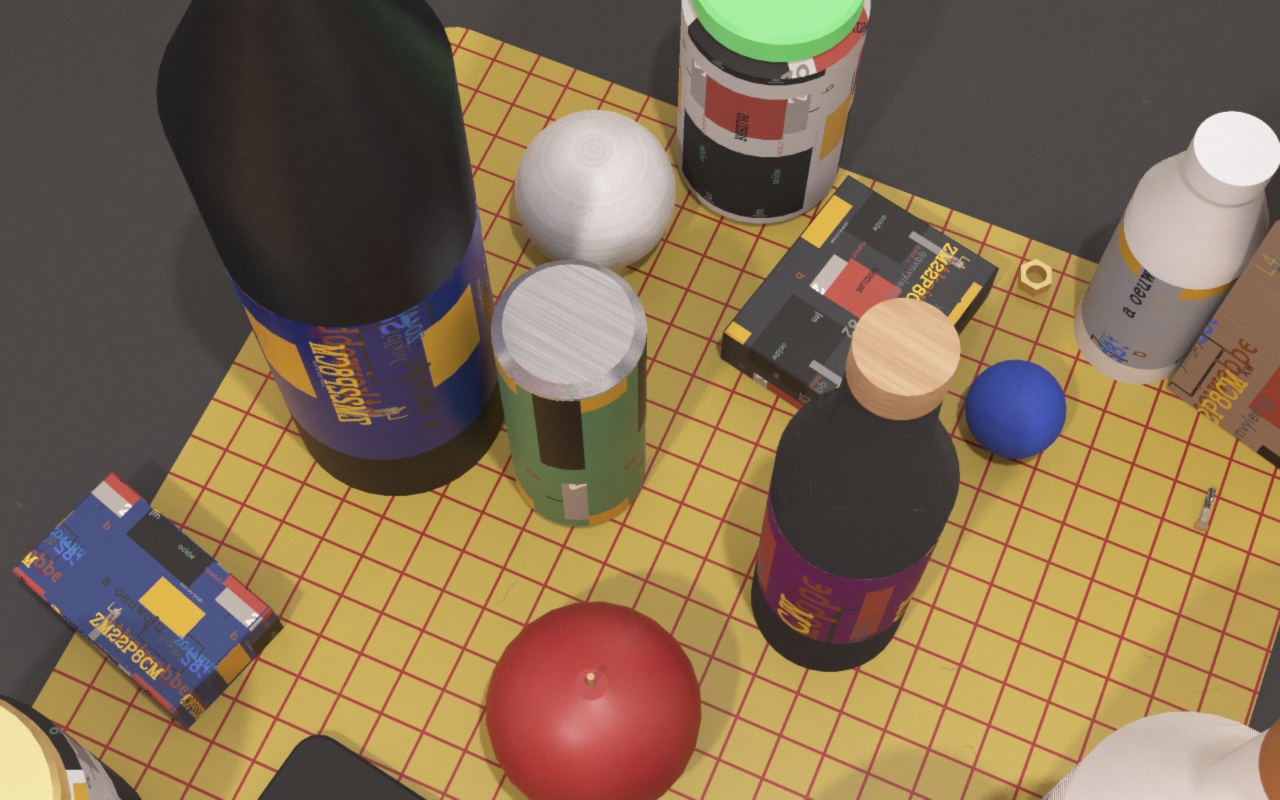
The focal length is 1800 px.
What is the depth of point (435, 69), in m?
0.523
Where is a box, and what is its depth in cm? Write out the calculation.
Pixel: (842, 285)
Opposite edges: (786, 401), (928, 224)
Span in the image = sqrt((928 - 786)**2 + (401 - 224)**2) = 227 px
True span ~ 9.5 cm
Depth = focal length * true span / span in the image = 1800 * 9.5 / 227 = 75.3 cm
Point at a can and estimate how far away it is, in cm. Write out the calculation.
Pixel: (573, 389)
Opposite edges: (501, 393), (645, 393)
Span in the image = 645 - 501 = 144 px
True span ~ 5.1 cm
Depth = focal length * true span / span in the image = 1800 * 5.1 / 144 = 63.8 cm
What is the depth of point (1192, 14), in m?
0.825
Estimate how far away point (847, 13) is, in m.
0.660
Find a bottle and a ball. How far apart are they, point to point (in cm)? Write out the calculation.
Bottle: pixel (1178, 251), depth ~ 65.3 cm
Ball: pixel (1015, 409), depth ~ 70.2 cm
Gap in the image plane ~ 7.6 cm
Depth gap = 70.2 - 65.3 = 4.9 cm
Straight-line distance = sqrt(gap in the image plane**2 + depth gap**2) = sqrt(7.6**2 + 4.9**2) = 9.0 cm
